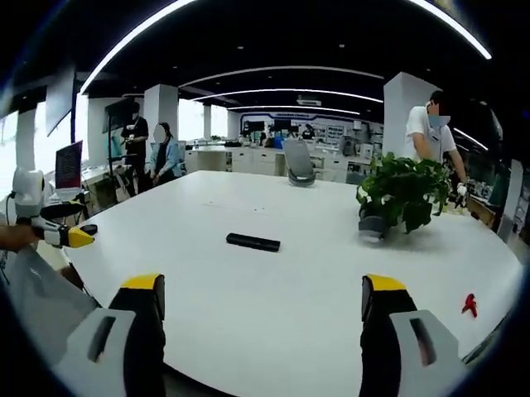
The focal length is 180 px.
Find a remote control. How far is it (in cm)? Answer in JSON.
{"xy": [253, 241], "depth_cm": 46.7}
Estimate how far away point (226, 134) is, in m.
5.092
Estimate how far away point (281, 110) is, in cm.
485.7
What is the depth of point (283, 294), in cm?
31.1
